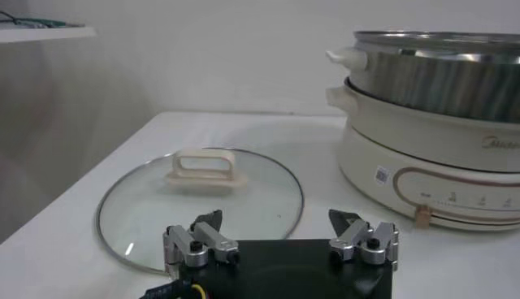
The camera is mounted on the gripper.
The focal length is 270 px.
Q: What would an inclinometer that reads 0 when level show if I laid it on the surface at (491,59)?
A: about 83 deg
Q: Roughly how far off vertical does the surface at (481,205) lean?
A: about 1 deg
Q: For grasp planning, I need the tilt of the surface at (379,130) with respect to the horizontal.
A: about 86 deg
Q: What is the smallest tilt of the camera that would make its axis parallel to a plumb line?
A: about 64 deg
